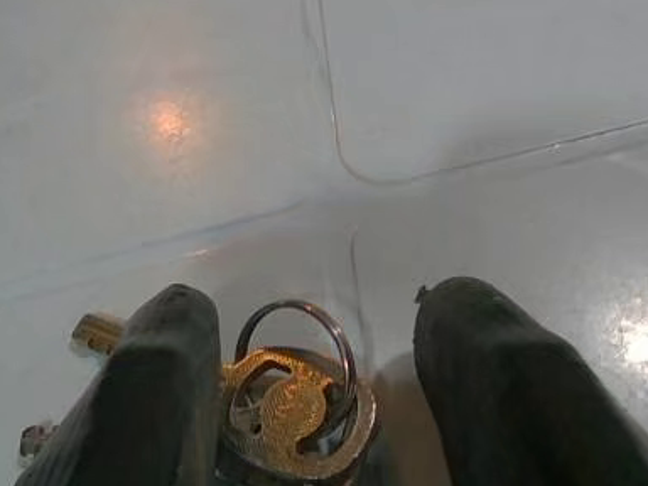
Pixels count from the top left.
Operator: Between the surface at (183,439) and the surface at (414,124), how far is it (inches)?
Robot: 3.9
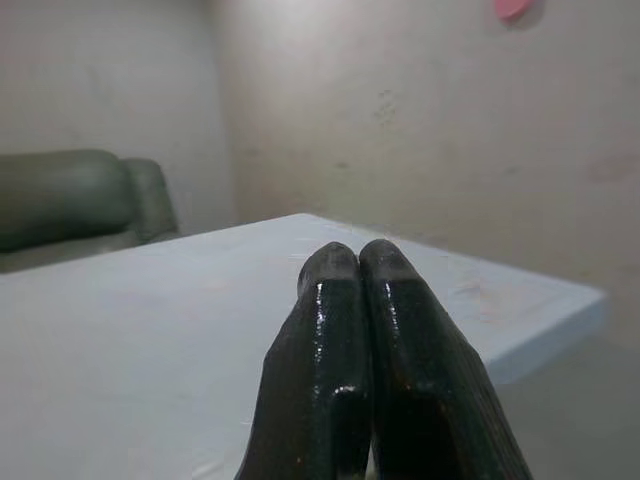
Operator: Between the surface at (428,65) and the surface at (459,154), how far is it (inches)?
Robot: 8.2
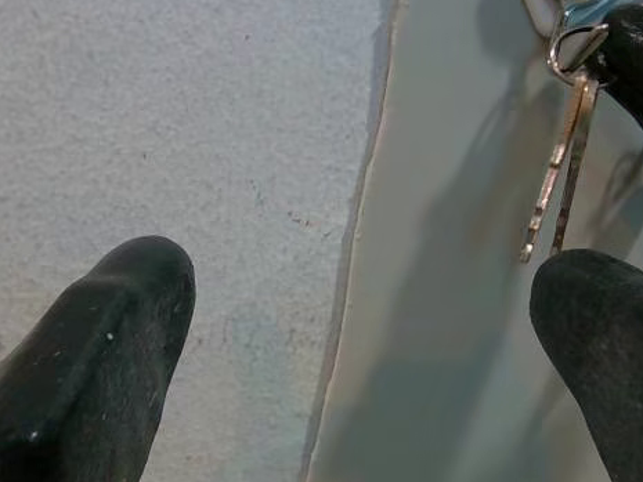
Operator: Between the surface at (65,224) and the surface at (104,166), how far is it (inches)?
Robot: 0.8
